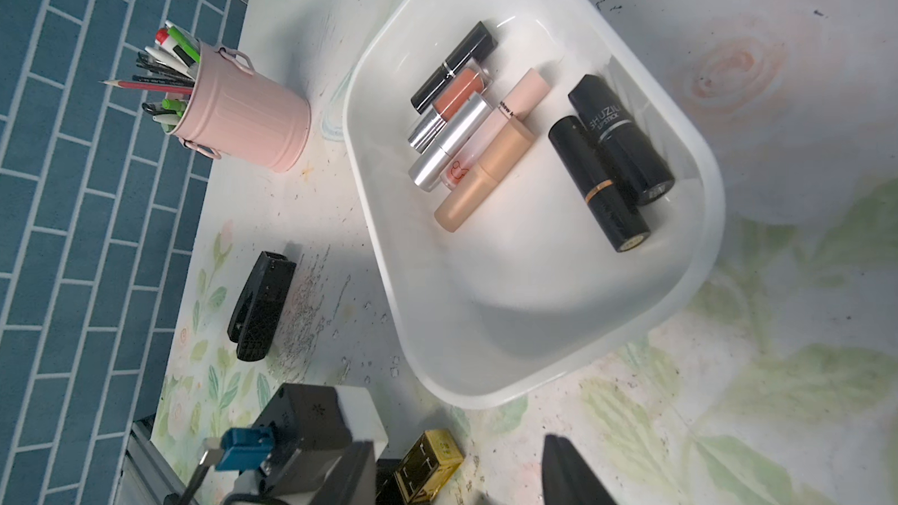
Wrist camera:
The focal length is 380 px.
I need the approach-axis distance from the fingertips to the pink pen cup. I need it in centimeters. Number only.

33.8

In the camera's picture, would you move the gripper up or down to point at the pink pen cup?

up

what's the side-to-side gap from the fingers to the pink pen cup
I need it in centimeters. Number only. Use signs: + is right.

-21.2

